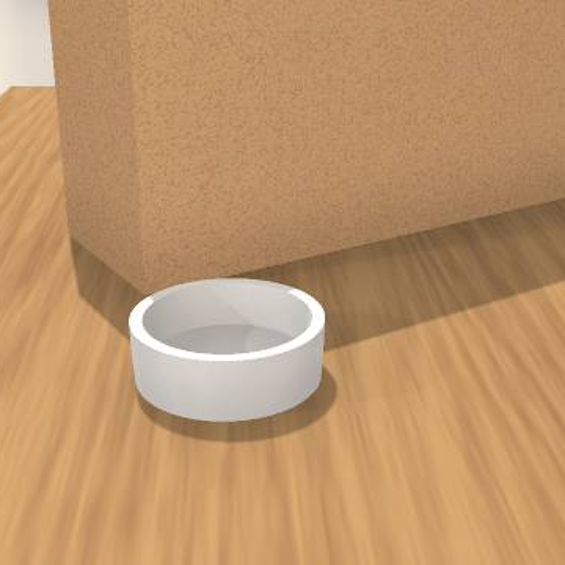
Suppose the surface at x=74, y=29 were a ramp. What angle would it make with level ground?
90 degrees.
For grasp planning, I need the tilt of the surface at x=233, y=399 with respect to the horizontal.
87 degrees.
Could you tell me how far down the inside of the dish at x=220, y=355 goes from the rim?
16 millimetres.
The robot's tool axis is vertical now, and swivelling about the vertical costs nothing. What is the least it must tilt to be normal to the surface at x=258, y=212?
90 degrees.
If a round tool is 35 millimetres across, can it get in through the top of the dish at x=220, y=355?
Yes.
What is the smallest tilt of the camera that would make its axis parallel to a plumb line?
67 degrees.
